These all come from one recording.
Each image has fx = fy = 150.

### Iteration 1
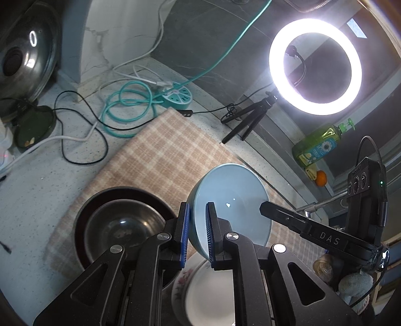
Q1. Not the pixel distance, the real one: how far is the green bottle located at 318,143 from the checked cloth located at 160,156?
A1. ~0.512 metres

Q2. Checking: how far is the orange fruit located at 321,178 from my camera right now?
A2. ~0.515 metres


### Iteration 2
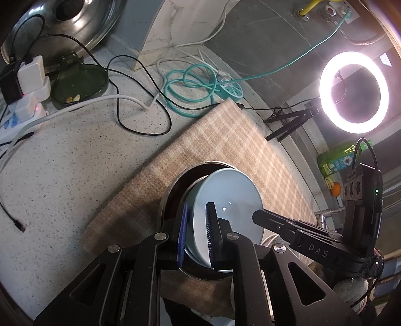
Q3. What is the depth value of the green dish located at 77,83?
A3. ~0.205 metres

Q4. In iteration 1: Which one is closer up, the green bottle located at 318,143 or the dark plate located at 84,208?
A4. The dark plate

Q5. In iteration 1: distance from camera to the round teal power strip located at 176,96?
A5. ~0.422 metres

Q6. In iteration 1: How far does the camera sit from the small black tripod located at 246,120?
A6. ~0.410 metres

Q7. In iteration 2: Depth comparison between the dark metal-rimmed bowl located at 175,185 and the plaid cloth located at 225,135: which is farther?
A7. The plaid cloth

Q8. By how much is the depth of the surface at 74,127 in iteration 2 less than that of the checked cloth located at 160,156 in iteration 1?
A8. 0.111 metres

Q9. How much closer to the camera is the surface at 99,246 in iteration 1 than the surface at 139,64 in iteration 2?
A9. 0.145 metres

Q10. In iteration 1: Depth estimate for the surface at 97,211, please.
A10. ~0.150 metres

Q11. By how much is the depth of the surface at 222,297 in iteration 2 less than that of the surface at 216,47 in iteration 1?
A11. 0.162 metres

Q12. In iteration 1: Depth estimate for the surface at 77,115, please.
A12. ~0.273 metres

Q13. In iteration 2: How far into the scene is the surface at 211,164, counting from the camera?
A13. ~0.181 metres

